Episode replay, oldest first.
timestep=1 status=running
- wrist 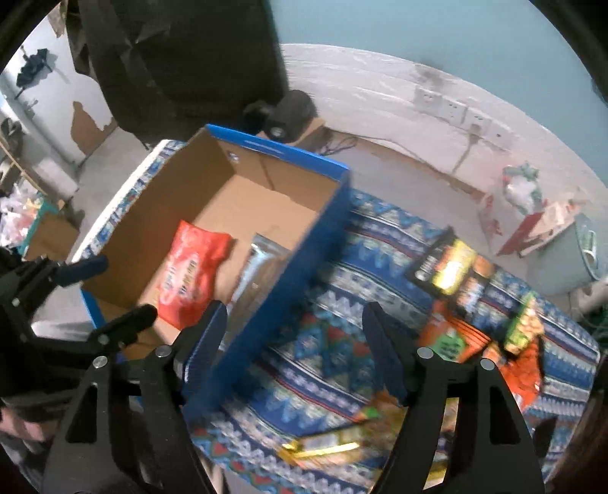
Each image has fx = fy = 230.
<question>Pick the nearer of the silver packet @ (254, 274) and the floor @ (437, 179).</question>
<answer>The silver packet.</answer>
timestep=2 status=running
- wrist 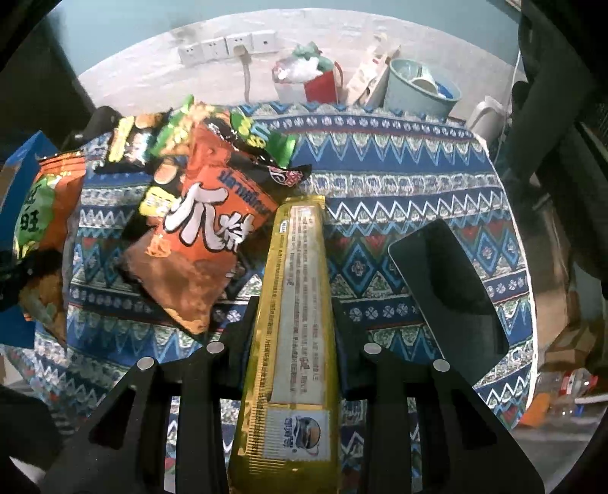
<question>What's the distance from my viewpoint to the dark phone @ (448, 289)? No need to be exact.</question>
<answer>17 cm.</answer>
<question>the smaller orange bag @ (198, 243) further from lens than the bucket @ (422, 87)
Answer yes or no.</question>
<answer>No.</answer>
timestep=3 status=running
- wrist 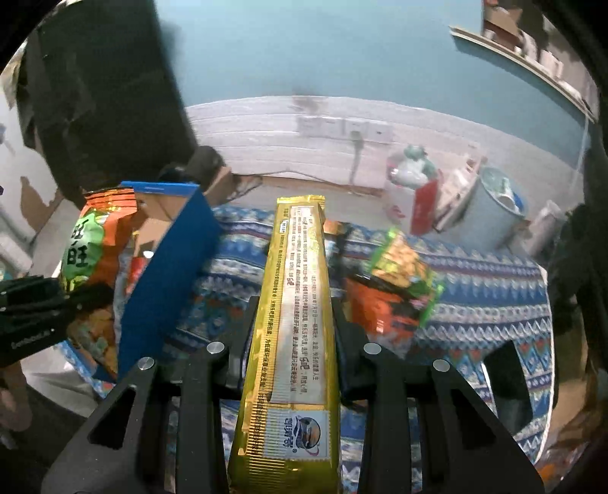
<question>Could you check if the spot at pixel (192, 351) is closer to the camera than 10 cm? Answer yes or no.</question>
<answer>No.</answer>
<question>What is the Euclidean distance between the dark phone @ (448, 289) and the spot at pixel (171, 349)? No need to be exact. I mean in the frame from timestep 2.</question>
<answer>25 cm.</answer>
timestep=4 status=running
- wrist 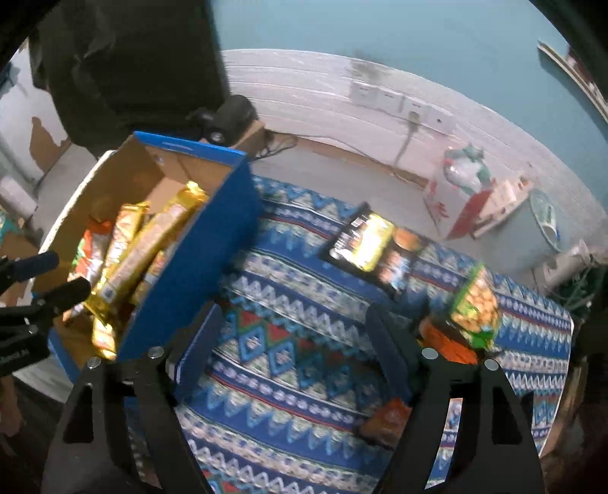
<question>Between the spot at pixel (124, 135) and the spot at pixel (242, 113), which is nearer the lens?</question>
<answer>The spot at pixel (124, 135).</answer>
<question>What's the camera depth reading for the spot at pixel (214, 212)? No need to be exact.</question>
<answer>21 cm.</answer>
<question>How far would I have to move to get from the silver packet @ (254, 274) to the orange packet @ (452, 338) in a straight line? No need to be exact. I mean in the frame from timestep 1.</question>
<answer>24 cm.</answer>
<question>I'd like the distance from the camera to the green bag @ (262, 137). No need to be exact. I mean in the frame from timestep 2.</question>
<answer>20 cm.</answer>
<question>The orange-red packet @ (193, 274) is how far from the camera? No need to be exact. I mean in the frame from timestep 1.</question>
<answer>29 cm.</answer>
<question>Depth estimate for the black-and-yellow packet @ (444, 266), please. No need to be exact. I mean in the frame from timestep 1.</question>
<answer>23 cm.</answer>
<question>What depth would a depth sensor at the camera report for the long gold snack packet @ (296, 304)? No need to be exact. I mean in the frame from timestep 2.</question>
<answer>10 cm.</answer>
